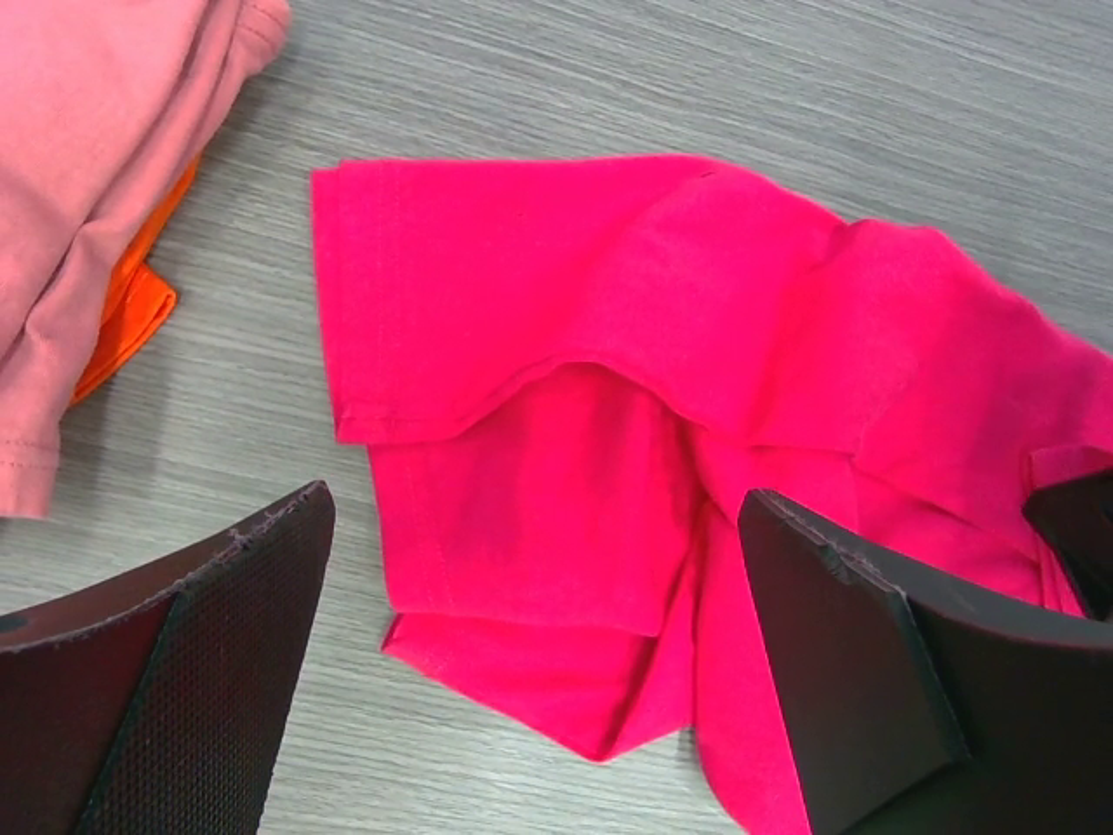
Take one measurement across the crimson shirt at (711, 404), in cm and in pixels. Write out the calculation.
Physical size ≈ 23.6 cm
Endpoints: (711, 160), (711, 787)
Size in the image = 787 - 160 = 627 px
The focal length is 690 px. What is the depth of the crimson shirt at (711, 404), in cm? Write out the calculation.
Depth = focal length · physical size / size in the image = 690 · 23.6 / 627 = 26.0 cm
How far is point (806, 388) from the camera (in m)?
0.24
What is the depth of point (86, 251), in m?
0.21
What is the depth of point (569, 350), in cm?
22.0
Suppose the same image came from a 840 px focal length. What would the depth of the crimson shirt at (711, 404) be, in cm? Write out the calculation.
Depth = focal length · physical size / size in the image = 840 · 23.6 / 627 = 31.6 cm
